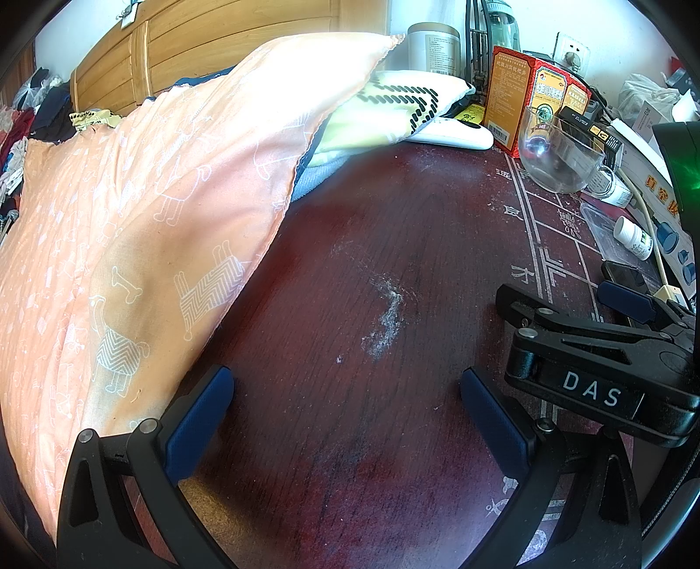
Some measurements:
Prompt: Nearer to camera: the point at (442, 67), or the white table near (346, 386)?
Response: not in the image

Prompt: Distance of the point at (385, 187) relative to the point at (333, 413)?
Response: 15.0 cm

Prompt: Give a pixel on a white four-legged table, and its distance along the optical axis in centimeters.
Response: not in view

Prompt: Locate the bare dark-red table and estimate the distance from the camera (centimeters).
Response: (350, 272), 13.7 cm

